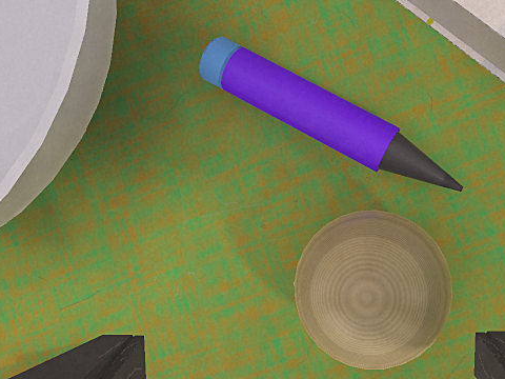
Query: If the jaws kept going straight ahead, would they pass within 1 inch of the marker?
Result: nope
Query: If the jaws kept going straight ahead, would they pass within 0.89 inches of the spot at pixel <159, 302>?
Result: nope
Query: If the jaws kept going straight ahead, would they pass within 1.6 inches of the spot at pixel <504, 292>?
Result: nope
Query: How far does the TCP still need to travel forward to reach the level of the marker? I need it in inches.
Result: 1.4
Query: Does the end effector have to travel left to line up with the ball?
Result: nope
